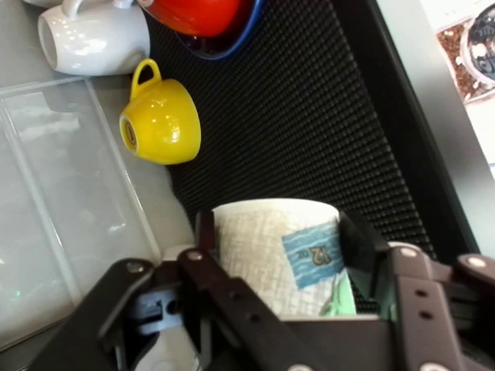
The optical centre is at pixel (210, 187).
in camera coordinates (x right, y down, z forward), what is the position of the white mug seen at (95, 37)? use cm.
Answer:
(-12.3, -16.0, 40.2)
